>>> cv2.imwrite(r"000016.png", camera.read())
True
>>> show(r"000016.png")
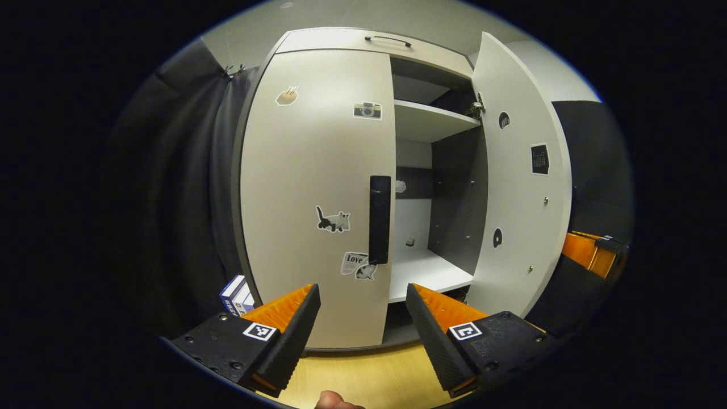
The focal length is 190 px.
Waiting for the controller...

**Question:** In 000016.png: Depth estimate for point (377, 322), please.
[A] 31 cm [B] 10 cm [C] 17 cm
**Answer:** A

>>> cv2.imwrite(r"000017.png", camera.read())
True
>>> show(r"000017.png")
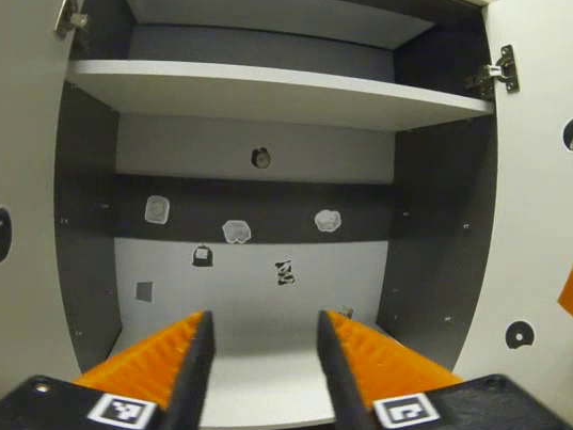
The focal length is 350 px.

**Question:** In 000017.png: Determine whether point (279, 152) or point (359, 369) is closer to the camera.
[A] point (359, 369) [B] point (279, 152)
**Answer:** A

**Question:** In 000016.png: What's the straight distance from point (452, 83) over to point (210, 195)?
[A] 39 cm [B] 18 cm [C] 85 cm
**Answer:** C

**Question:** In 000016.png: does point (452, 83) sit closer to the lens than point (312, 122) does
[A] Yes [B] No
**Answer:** B

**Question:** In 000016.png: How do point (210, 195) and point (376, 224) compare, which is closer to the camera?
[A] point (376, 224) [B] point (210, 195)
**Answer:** A

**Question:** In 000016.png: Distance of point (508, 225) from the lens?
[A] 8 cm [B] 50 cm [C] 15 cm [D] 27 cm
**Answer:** D

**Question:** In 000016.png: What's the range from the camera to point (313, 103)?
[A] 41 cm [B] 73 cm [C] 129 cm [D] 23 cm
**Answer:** D

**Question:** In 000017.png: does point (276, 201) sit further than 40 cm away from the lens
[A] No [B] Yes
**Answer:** B

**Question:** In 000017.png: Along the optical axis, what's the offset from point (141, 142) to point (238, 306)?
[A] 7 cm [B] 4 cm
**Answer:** A

